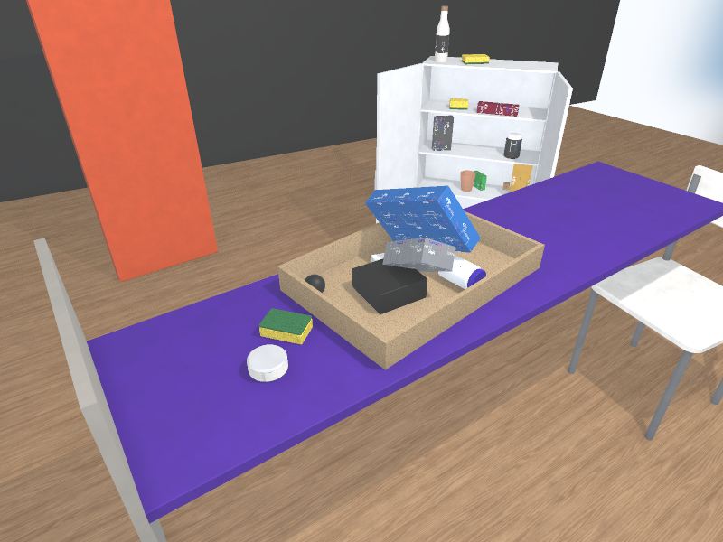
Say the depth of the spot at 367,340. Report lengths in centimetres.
109
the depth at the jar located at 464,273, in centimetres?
129
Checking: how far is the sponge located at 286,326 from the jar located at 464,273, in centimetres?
47
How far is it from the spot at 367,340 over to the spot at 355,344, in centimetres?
6
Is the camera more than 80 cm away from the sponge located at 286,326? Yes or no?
Yes
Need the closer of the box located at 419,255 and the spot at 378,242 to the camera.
box located at 419,255
